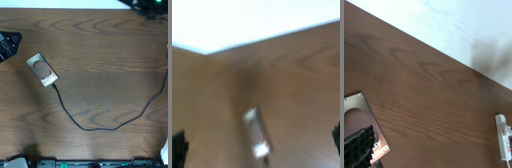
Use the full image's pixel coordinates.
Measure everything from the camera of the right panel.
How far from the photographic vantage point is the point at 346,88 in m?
0.39

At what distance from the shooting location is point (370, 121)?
1.259 ft

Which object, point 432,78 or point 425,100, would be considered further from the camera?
point 432,78

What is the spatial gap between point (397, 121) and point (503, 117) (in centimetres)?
54.1

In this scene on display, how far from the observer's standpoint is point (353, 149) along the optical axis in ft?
0.26

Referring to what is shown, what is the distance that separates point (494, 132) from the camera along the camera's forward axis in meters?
0.68

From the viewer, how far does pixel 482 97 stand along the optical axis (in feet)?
2.37

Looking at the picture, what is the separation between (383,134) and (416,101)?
144mm

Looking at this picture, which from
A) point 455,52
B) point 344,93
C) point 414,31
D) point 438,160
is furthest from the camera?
point 455,52

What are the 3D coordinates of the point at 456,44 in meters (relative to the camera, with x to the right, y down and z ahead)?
(0.116, -0.161, 0.601)

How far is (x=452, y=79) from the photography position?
63.1 centimetres

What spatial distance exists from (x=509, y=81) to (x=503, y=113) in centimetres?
20.2

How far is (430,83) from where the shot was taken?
552 mm

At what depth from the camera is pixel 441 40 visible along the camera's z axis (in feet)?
1.94

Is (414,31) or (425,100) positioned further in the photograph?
(414,31)

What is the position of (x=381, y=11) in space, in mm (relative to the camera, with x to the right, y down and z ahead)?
(-143, -229, 497)

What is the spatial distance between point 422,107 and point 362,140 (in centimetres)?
41.4
